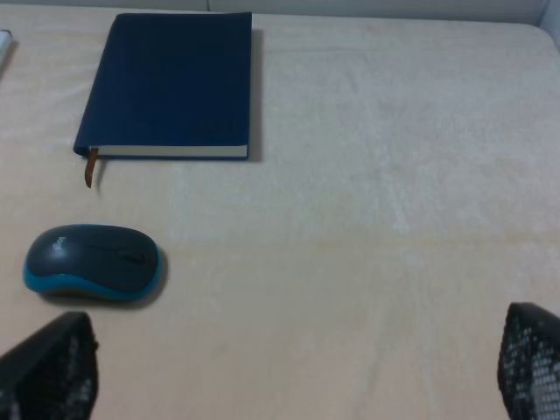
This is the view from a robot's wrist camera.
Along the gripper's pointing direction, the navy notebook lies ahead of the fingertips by 42 centimeters.
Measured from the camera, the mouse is 38 centimeters away.
